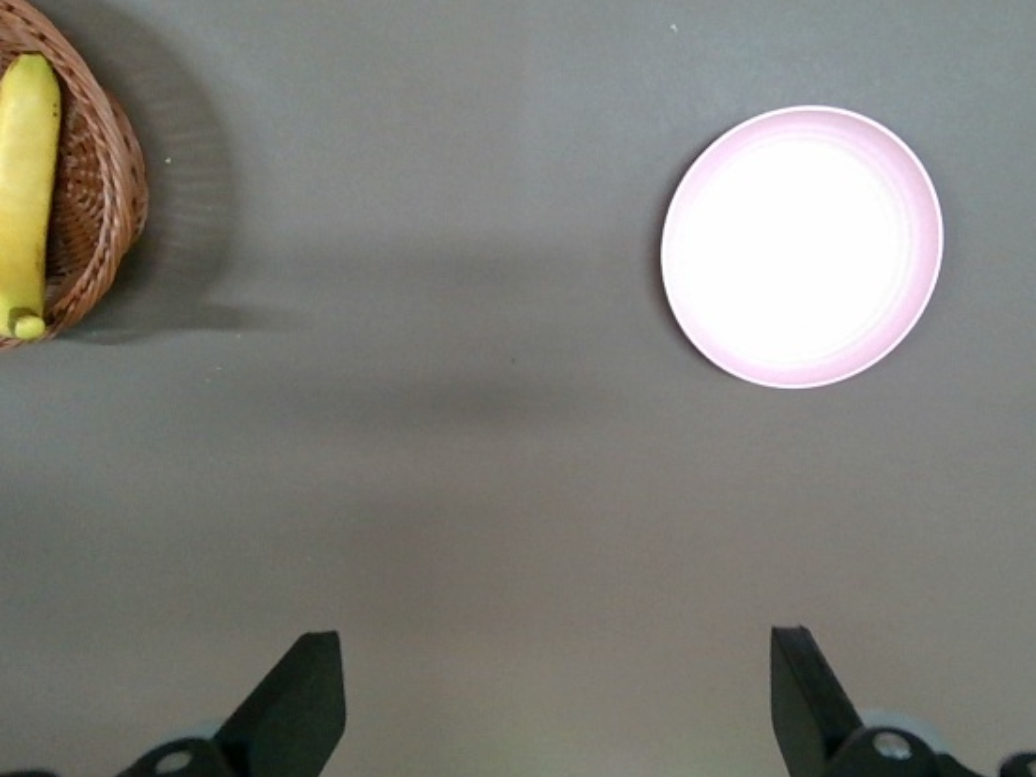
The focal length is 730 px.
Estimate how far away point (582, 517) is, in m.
0.59
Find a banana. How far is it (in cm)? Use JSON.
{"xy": [30, 100], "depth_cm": 47.4}
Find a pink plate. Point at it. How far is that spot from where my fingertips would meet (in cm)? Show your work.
Where the fingertips would meet: at (557, 641), depth ≈ 16.4 cm
Pink plate: at (802, 231), depth ≈ 52.3 cm
Ahead = object depth - fingertip depth = 52.3 - 16.4 = 35.9 cm
Right of the fingertips ≈ 15.3 cm
Down from the fingertips ≈ -16.4 cm
Total distance = √(ahead² + right² + down²) = √(35.9² + 15.3² + (-16.4)²) = 42.3 cm
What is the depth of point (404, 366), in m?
0.56
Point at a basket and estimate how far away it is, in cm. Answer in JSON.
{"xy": [102, 241], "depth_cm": 47.2}
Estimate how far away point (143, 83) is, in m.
0.51
